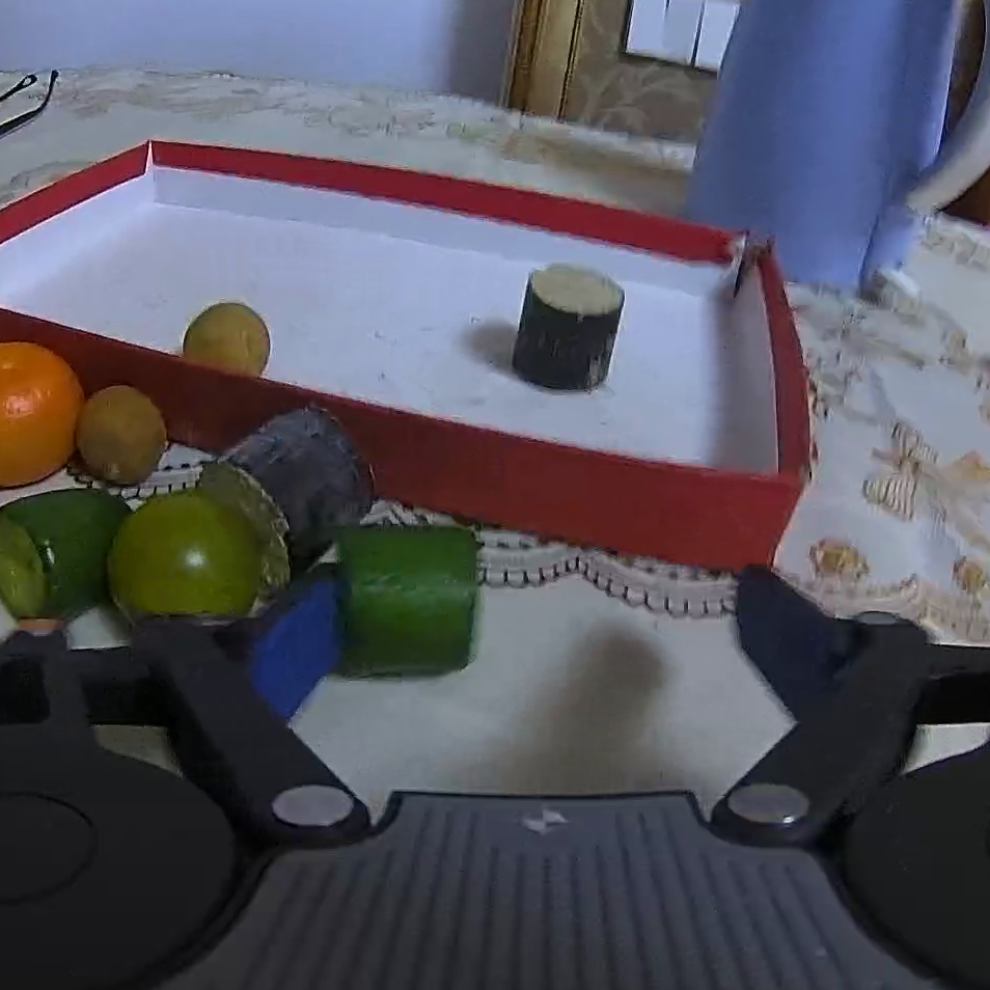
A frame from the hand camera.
<question>Which way would a fan aimed from the blue kettle at the green fruit seen at (x=185, y=554) push the air, right or left as seen by the camera?
(A) right (B) left</question>
<answer>(B)</answer>
<question>With depth measured from the camera, does `depth(the green fruit seen at (x=185, y=554)) < depth(the dark cylinder seen at (x=571, y=306))` hold?
(A) yes (B) no</question>
<answer>(A)</answer>
<question>Would the blue kettle overhang the gripper less than the dark cylinder seen at (x=571, y=306) does?
(A) yes (B) no</question>
<answer>(B)</answer>
<question>If the picture were reflected across its vertical centre line, is the green fruit seen at (x=185, y=554) then to the right or left of the blue kettle?
(A) right (B) left</question>
<answer>(A)</answer>
<question>Sorting items by how far they are from the camera, closest first, does the green fruit seen at (x=185, y=554) come after the blue kettle?
(A) yes (B) no</question>
<answer>(B)</answer>
<question>If you moved each item into the custom-cut foam slot meant for the other, which would refuse to go in, the blue kettle or the dark cylinder seen at (x=571, y=306)?
(A) the dark cylinder (B) the blue kettle</question>
<answer>(B)</answer>
